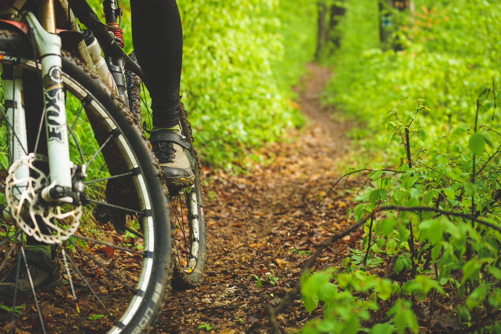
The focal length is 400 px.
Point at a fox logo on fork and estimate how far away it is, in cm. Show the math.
Position in the image: (54, 103)
Opposite edges: (53, 66), (54, 139)
Span in pixels = √((54 - 53)² + (139 - 66)²) = 73 px
True span ≈ 14.9 cm
Depth = focal length × true span / span in pixels = 400 × 14.9 / 73 = 81.6 cm
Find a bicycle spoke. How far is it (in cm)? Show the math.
Position in the image: (93, 291)
Opposite edges: (66, 255), (117, 325)
Span in pixels = √((117 - 66)² + (325 - 255)²) = 87 px
True span ≈ 17.5 cm
Depth = focal length × true span / span in pixels = 400 × 17.5 / 87 = 80.5 cm
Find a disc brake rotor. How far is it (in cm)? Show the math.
Position in the image: (32, 208)
Opposite edges: (12, 164), (63, 240)
Span in pixels = √((63 - 12)² + (240 - 164)²) = 92 px
True span ≈ 18.2 cm
Depth = focal length × true span / span in pixels = 400 × 18.2 / 92 = 79.1 cm
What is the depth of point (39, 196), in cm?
78.8
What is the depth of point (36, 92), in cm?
104.0
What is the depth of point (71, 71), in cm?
85.8
